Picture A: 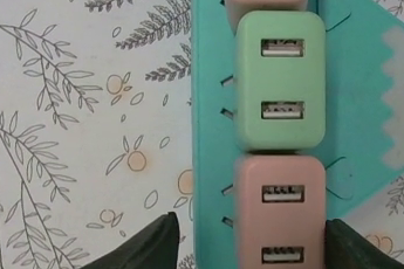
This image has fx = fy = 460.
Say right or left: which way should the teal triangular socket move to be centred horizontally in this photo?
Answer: left
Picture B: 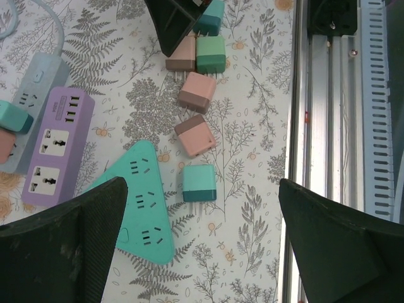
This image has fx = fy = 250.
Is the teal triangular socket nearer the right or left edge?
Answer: left
